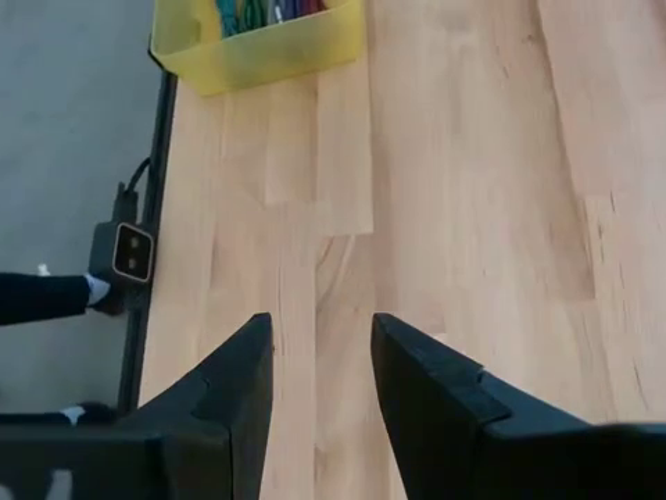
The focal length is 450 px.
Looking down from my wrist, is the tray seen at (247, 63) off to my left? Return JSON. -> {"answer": true}
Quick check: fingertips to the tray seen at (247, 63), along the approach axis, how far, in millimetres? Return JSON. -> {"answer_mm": 339}
